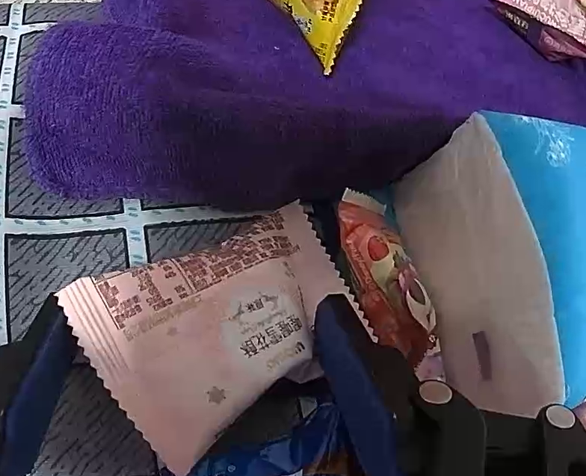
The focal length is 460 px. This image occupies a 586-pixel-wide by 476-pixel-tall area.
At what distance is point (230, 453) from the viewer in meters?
0.106

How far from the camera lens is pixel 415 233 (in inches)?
6.01

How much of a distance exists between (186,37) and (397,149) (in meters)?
0.073

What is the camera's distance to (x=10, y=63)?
12.9 centimetres

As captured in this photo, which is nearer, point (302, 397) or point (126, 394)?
point (126, 394)

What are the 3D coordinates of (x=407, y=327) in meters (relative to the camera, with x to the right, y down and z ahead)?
(0.033, 0.025, 0.126)

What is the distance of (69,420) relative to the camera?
0.104 m

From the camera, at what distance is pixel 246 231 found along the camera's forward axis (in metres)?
0.136

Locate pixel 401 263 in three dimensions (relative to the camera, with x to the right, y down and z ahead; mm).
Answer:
(33, 8, 137)

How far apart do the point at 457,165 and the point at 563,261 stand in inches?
1.75

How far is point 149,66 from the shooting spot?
10.7cm

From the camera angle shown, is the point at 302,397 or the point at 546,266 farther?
the point at 302,397

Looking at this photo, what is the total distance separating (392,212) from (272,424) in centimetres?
8.2

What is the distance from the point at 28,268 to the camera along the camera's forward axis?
11.4cm

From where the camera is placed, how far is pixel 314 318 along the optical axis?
4.72 inches

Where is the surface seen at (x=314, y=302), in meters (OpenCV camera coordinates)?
(0.006, 0.018, 0.126)

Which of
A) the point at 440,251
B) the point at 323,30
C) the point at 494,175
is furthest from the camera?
the point at 323,30

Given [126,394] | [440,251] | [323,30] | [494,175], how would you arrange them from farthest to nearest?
1. [323,30]
2. [440,251]
3. [494,175]
4. [126,394]

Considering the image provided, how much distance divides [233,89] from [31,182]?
0.221ft

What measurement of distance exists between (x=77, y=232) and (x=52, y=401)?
5.5cm

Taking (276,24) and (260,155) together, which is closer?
(260,155)

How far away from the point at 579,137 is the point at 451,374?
0.286 feet

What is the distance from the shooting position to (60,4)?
147mm
